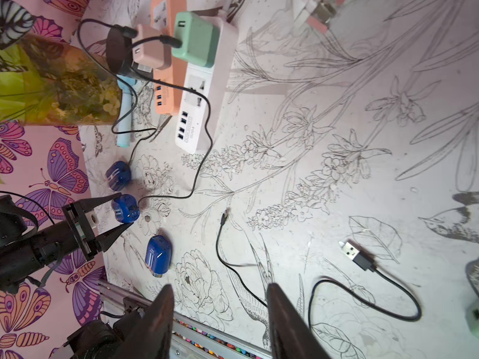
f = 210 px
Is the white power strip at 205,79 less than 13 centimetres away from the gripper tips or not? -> no
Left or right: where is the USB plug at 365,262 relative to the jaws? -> right
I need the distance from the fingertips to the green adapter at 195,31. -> approx. 22.7 centimetres
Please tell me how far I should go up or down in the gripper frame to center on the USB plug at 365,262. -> down: 6.5 centimetres
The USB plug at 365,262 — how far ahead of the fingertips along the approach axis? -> approx. 8.1 centimetres
